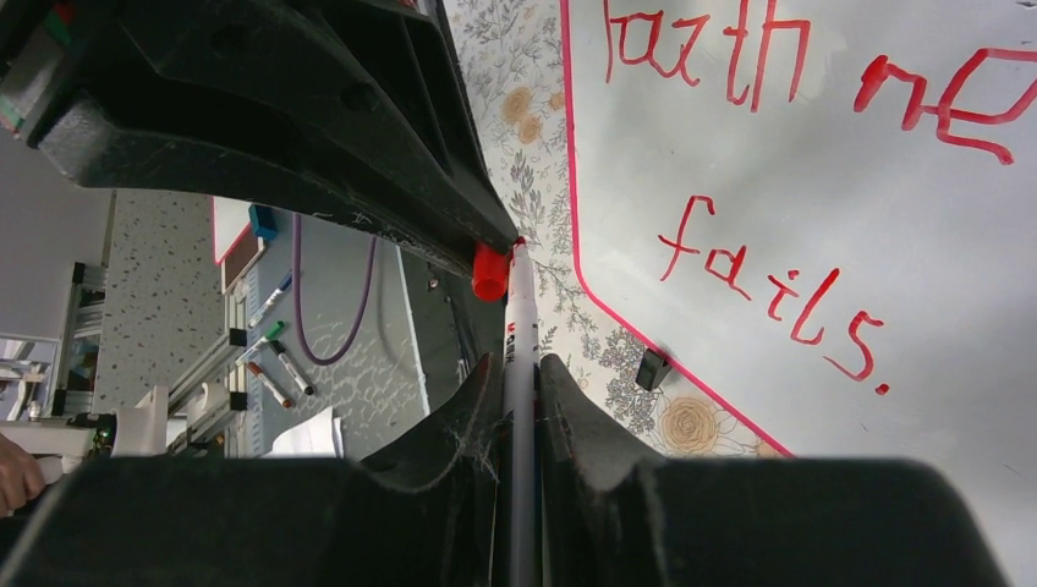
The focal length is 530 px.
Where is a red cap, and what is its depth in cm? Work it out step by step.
Pixel: (490, 262)
Edges: (488, 301), (492, 250)
Size in pixels = sqrt((492 - 488)^2 + (301 - 250)^2) = 51 px
True size: about 1.8 cm
Distance from the camera = focal length * true size / size in pixels = 530 * 1.8 / 51 = 18.7 cm
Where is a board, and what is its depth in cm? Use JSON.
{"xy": [805, 147], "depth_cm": 20.4}
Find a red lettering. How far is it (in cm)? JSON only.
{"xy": [736, 259], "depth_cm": 26.1}
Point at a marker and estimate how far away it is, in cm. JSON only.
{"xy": [275, 343], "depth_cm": 75.9}
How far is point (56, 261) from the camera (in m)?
1.992
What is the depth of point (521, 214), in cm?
50.6
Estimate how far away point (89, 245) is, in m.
2.088
